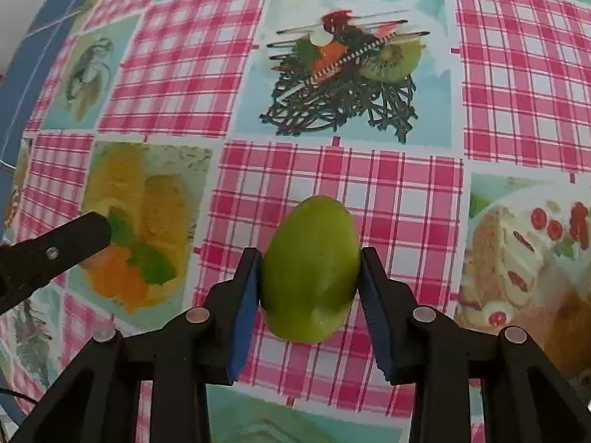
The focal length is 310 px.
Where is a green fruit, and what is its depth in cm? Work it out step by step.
Position in the image: (309, 275)
Edges: (262, 260), (357, 277)
Apparent span = sqrt((357 - 262)**2 + (277 - 260)**2) = 97 px
Actual span ~ 3.5 cm
Distance = focal length * actual span / apparent span = 310 * 3.5 / 97 = 11.2 cm
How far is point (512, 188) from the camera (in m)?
0.121
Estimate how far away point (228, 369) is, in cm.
6.5
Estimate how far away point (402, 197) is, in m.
0.135
